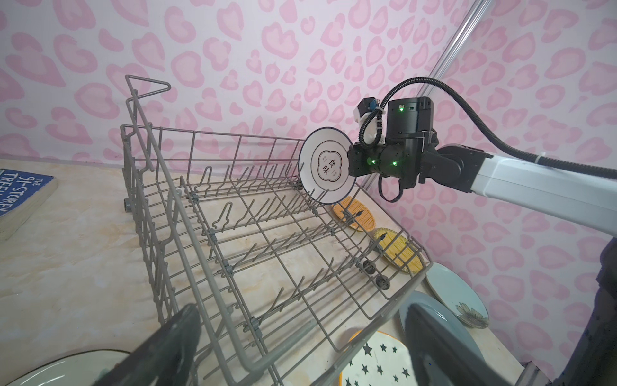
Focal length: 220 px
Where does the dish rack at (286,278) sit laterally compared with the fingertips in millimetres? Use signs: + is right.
-26

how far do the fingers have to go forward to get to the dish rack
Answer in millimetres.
284

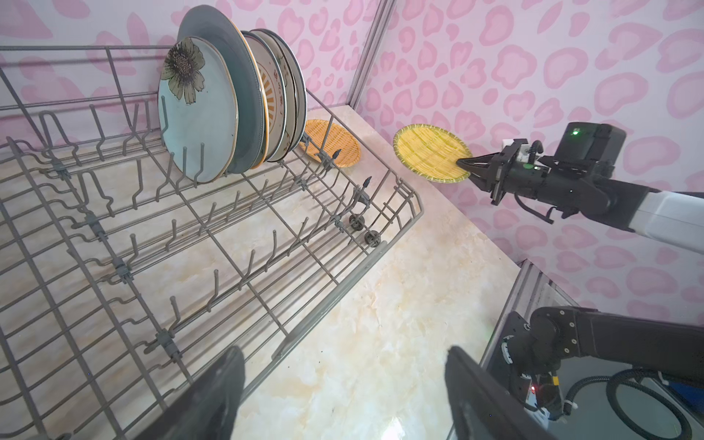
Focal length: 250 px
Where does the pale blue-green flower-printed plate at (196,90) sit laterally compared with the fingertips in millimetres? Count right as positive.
-223

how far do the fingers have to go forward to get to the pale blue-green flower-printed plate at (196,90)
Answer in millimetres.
372

